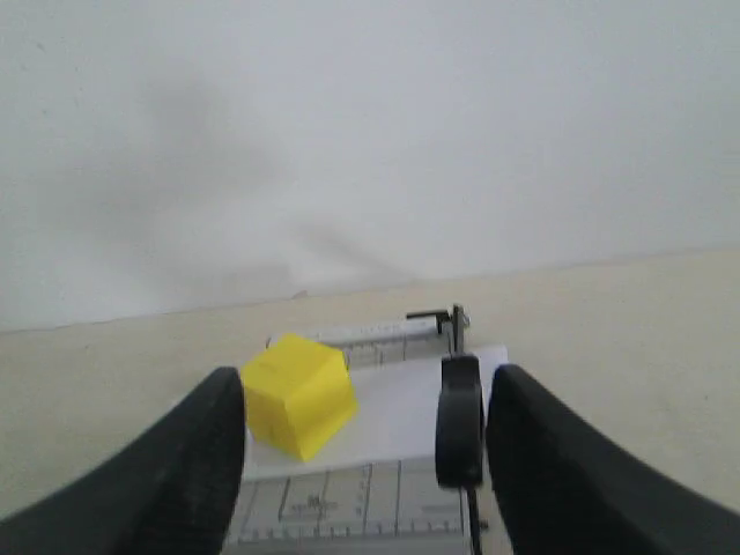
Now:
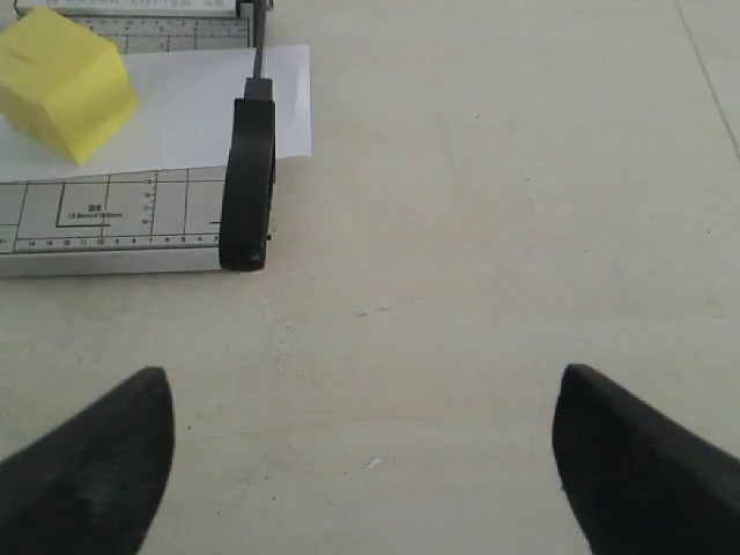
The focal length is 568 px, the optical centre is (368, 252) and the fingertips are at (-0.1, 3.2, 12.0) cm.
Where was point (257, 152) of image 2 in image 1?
[465, 396]
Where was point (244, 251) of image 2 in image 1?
[461, 465]
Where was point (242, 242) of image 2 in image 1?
[458, 458]
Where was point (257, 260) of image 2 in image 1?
[473, 475]
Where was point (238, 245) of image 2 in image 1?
[455, 461]
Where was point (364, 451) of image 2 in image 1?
out of view
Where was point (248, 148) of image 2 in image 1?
[456, 395]
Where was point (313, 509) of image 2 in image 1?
out of view
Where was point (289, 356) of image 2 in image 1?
out of view
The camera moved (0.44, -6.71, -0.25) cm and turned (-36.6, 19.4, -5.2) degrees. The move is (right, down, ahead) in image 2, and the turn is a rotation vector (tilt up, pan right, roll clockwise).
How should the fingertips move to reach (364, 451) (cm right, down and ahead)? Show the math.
Match in image 1: out of view, so can't triangulate
Depth by eye ≈ 35.5 cm
Right of the camera = (x - centre x) × depth / focal length = (364 - 368) × 35.5 / 568 = -0.2 cm
Down from the camera = (y - centre y) × depth / focal length = (451 - 252) × 35.5 / 568 = 12.4 cm
From the fingertips = (right, down, depth) - fingertips = (-0.2, 12.4, 35.5) - (-0.1, 3.2, 12.0) = (-0.1, 9.2, 23.5) cm
If I closed now, would that point be between the fingertips? no
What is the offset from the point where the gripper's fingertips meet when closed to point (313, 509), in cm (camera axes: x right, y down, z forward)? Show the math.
Match in image 1: out of view, so can't triangulate
Depth by eye ≈ 33.8 cm
Right of the camera = (x - centre x) × depth / focal length = (313 - 368) × 33.8 / 568 = -3.3 cm
Down from the camera = (y - centre y) × depth / focal length = (509 - 252) × 33.8 / 568 = 15.3 cm
From the fingertips = (right, down, depth) - fingertips = (-3.3, 15.3, 33.8) - (-0.1, 3.2, 12.0) = (-3.2, 12.1, 21.8) cm
If I closed now, would that point be between the fingertips? no
